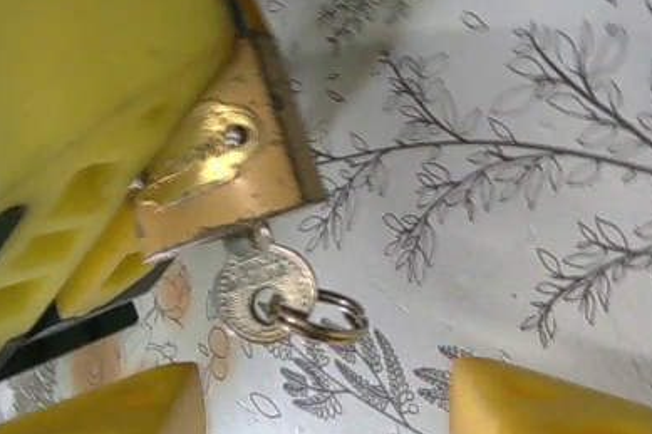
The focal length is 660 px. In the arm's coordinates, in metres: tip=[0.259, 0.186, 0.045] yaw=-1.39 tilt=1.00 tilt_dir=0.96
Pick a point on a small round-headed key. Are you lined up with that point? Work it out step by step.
Small round-headed key: pixel (262, 287)
Spot straight below the gripper: (468, 368)
Error right in the picture ≈ -0.006 m
Error up in the picture ≈ 0.014 m
Picture right, in the arm's axes = (cos(yaw), sin(yaw)) = (cos(-1.39), sin(-1.39)) = (0.180, -0.984)
Picture up, in the arm's axes = (-sin(yaw), cos(yaw)) = (0.984, 0.180)
Move = error right × picture right + error up × picture up = -0.006 × (0.180, -0.984) + 0.014 × (0.984, 0.180) = (0.013, 0.008) m
New position = tip + move = (0.259, 0.186) + (0.013, 0.008) = (0.272, 0.194) m
Length of the move = √(0.013² + 0.008²) = 0.015 m
Lined up (within 0.02 m)? 0.015 < 0.02, so yes
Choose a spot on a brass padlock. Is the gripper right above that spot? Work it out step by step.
Brass padlock: pixel (223, 161)
Spot straight below the gripper: (468, 368)
Error right in the picture ≈ -0.001 m
Error up in the picture ≈ 0.032 m
Picture right, in the arm's axes = (cos(yaw), sin(yaw)) = (cos(-1.39), sin(-1.39)) = (0.180, -0.984)
Picture up, in the arm's axes = (-sin(yaw), cos(yaw)) = (0.984, 0.180)
Move = error right × picture right + error up × picture up = -0.001 × (0.180, -0.984) + 0.032 × (0.984, 0.180) = (0.031, 0.007) m
New position = tip + move = (0.259, 0.186) + (0.031, 0.007) = (0.290, 0.193) m
Length of the move = √(0.031² + 0.007²) = 0.032 m
Lined up (within 0.02 m)? 0.032 ≥ 0.02, so no
